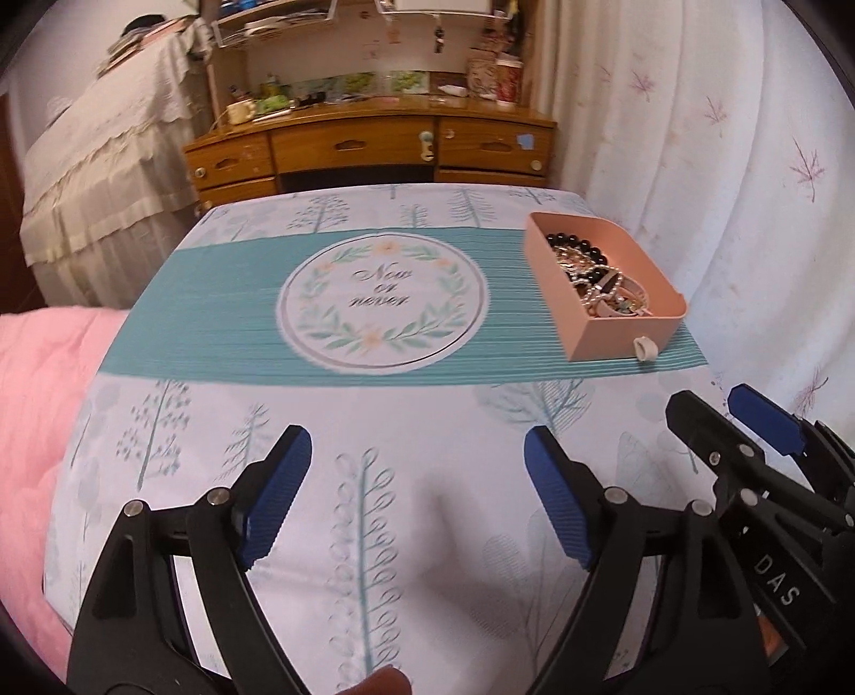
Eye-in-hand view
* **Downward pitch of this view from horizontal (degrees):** 50
